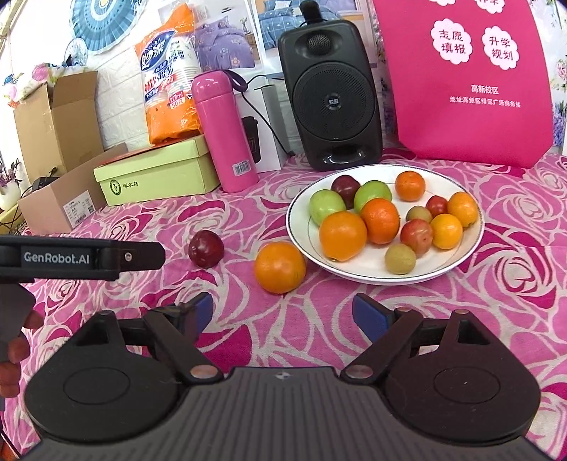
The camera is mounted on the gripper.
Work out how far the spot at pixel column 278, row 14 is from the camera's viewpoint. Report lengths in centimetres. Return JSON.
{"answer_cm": 36.2}
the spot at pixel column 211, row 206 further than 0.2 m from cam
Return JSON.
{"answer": true}
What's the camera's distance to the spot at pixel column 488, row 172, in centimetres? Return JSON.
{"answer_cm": 28.9}
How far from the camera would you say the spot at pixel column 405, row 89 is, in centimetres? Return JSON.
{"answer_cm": 30.1}
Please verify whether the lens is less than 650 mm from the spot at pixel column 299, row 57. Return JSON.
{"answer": true}
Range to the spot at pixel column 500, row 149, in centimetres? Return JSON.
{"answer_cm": 28.8}
